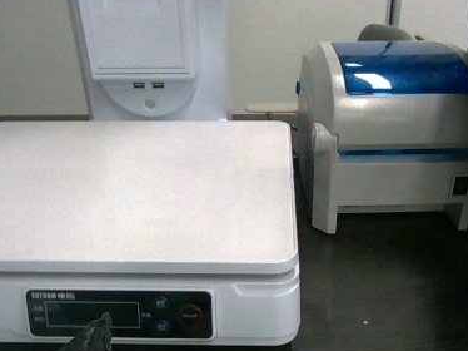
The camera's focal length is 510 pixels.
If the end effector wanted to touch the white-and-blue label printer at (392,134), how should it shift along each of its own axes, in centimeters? Shift 10.9 centimeters right, 10.6 centimeters down and 39.2 centimeters forward.
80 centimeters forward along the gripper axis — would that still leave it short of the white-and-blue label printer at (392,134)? No.
